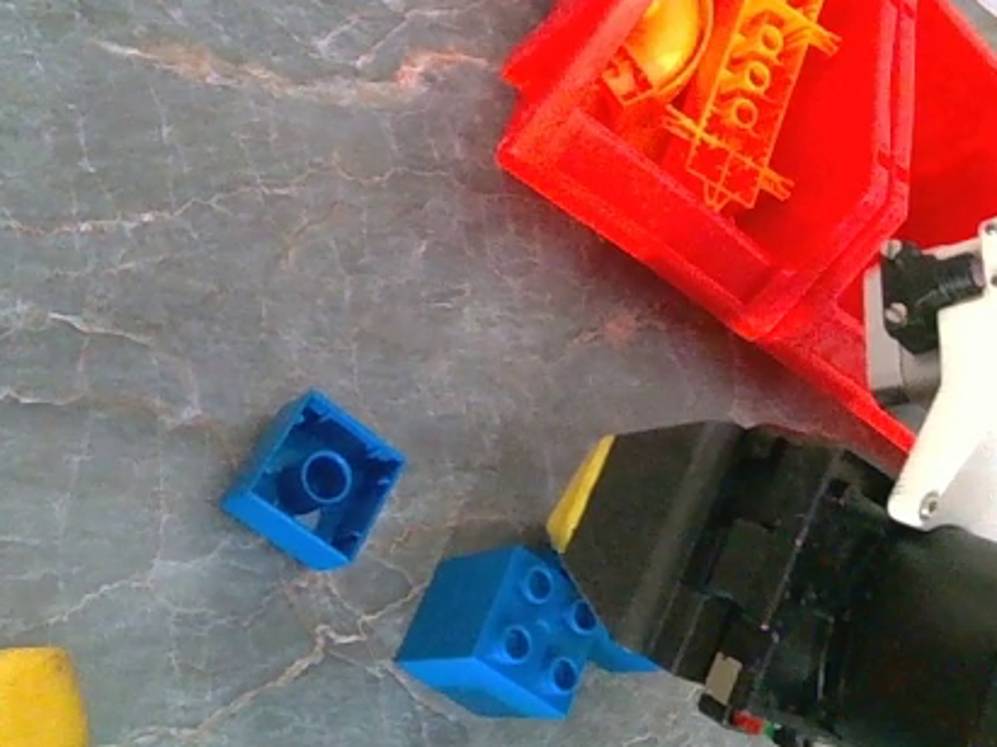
If y increases upward from the bottom of the image, is the y of the blue lego at 311,488 minus the y of the blue brick at 505,634 negative or positive?
Options: negative | positive
-> positive
Suppose the picture is spun 180°: on which side of the blue lego at 311,488 does the blue brick at 505,634 land, right or left?
Options: left | right
-> left
Which side of the blue lego at 311,488, left or right in the camera view, faces away from the blue brick at 505,634?
Options: right | left
-> left
